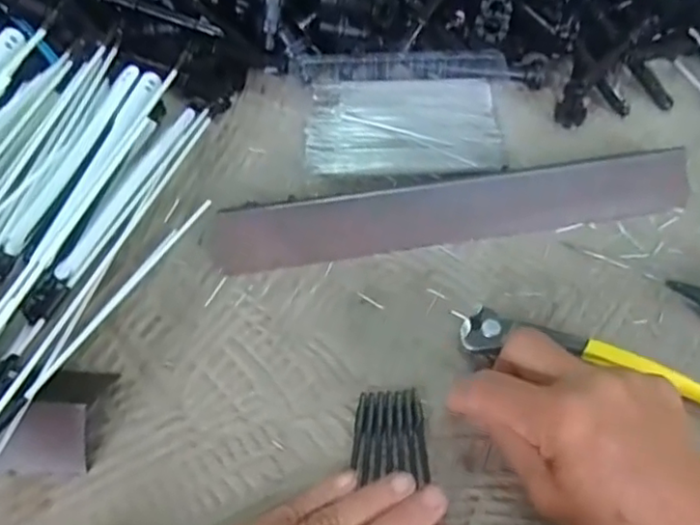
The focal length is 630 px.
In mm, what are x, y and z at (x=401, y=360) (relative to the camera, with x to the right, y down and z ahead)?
(27, 52, 333)

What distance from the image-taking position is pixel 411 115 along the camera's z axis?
43.1 centimetres

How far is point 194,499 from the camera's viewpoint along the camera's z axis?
0.298m

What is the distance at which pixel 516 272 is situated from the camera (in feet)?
1.186

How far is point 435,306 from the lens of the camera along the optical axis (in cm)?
34.9

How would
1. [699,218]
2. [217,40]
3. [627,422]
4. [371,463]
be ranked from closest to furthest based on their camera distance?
[627,422]
[371,463]
[699,218]
[217,40]

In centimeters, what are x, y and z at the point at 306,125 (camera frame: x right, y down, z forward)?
(-2.9, -9.2, 42.8)

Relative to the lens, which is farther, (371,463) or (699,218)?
(699,218)

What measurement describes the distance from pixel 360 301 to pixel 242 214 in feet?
0.266

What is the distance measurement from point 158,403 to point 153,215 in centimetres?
12.1

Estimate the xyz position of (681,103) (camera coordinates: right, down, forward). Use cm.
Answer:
(23.9, -11.5, 44.4)

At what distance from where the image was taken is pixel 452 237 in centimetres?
37.6

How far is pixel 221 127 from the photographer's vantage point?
0.441 metres

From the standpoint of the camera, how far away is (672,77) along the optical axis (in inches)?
18.12

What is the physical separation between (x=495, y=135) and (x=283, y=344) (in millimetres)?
194

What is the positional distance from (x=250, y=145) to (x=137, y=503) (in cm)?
23.2

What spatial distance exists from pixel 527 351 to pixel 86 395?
21.8cm

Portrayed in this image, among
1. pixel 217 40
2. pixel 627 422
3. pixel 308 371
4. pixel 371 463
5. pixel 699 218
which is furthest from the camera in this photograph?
pixel 217 40

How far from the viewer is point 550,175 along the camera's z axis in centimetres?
37.3

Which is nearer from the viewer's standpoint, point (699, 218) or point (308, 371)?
point (308, 371)

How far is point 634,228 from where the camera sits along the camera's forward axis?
1.232 feet

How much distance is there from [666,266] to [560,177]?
0.080 meters

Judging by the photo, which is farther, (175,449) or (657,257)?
(657,257)
